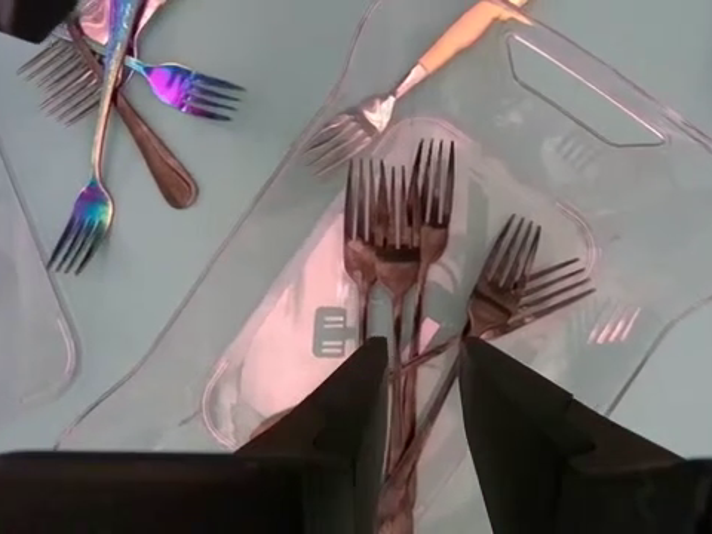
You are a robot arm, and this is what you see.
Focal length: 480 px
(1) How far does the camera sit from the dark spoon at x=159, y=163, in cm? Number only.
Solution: 29.0
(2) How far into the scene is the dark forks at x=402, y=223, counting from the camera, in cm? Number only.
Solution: 27.0
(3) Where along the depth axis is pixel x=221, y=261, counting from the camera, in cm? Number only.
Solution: 28.5
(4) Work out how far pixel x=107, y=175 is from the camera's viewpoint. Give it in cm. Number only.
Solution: 29.2
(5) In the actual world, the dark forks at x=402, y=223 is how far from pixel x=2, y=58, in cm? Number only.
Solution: 26.2
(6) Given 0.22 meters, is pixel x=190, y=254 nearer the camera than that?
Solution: no
